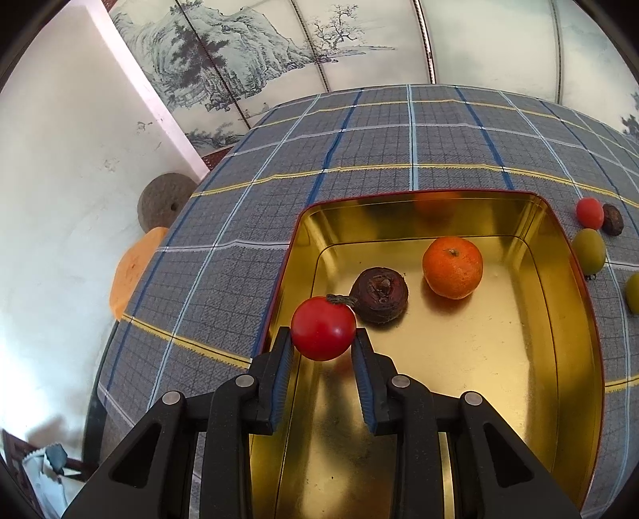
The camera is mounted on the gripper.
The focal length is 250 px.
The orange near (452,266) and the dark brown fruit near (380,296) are 47 mm apart.
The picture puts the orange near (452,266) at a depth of 127 mm.
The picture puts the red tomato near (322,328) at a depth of 105 mm.
